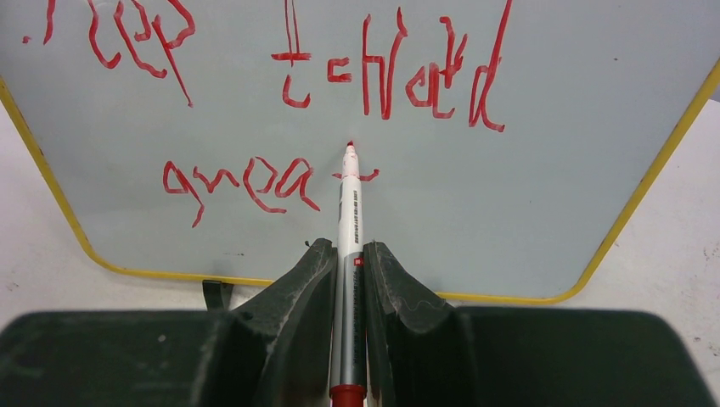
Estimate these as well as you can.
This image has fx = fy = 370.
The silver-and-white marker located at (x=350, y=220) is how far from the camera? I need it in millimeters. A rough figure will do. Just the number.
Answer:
154
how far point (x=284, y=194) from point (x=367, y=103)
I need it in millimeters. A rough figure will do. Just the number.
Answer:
77
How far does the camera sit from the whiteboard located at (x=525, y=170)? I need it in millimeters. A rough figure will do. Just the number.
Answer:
203
